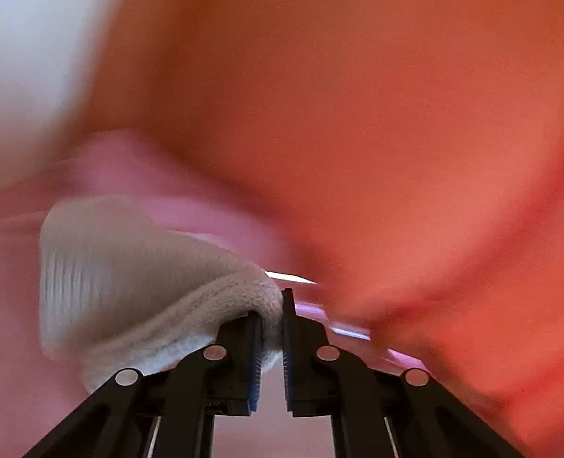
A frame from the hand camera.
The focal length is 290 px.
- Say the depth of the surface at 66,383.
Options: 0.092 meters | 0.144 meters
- 0.144 meters
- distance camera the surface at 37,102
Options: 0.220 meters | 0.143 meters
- 0.220 meters
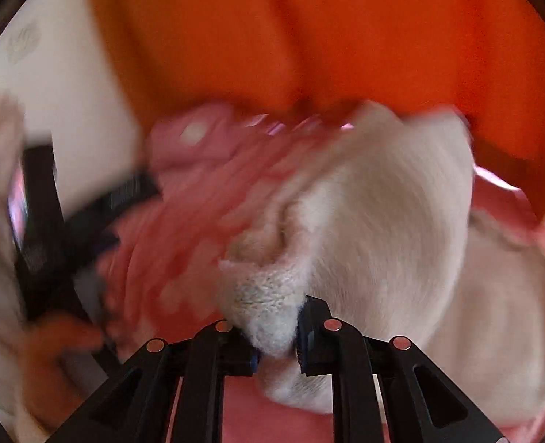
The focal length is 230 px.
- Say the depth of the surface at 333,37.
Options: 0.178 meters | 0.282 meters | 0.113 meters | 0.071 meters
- 0.282 meters
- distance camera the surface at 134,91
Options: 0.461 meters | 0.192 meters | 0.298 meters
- 0.461 meters
